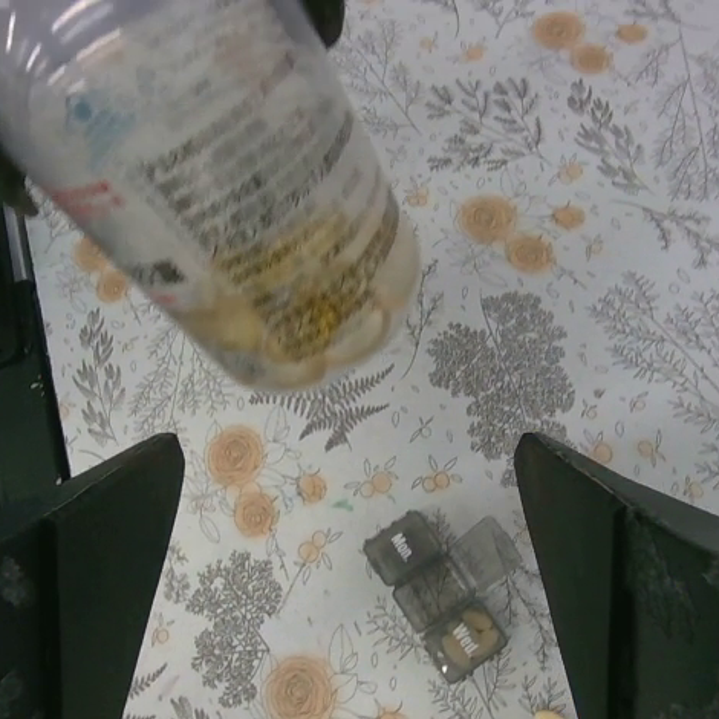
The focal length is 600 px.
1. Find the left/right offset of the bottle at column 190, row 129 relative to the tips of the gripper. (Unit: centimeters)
Estimate: 2 cm left.
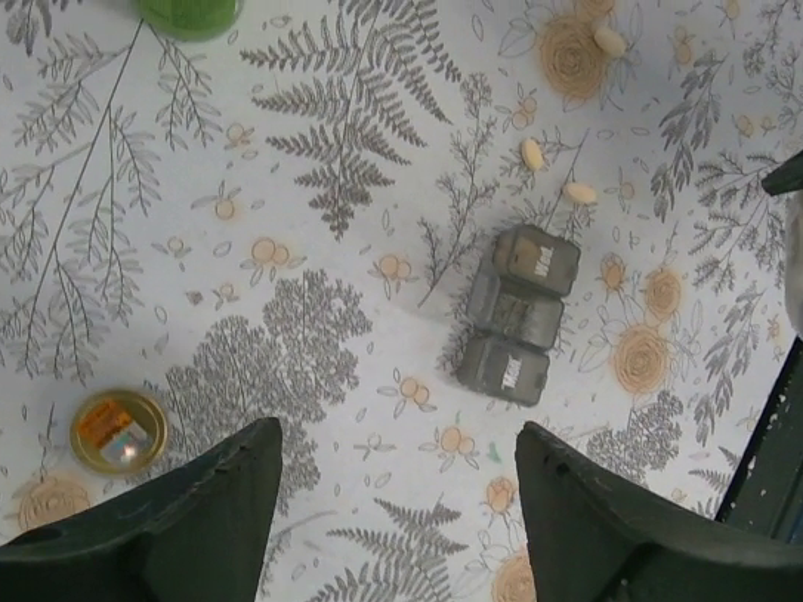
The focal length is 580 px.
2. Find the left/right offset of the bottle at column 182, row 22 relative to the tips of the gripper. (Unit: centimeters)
Estimate: 9 cm left.
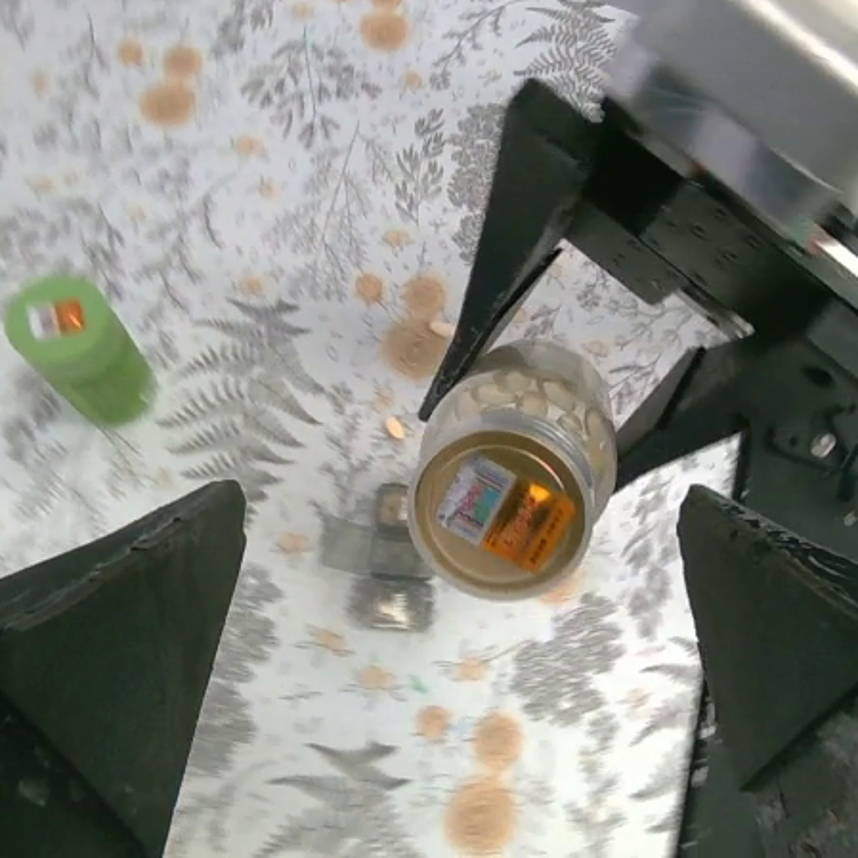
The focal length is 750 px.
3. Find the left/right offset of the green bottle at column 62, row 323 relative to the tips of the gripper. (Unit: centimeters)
Estimate: 20 cm left.
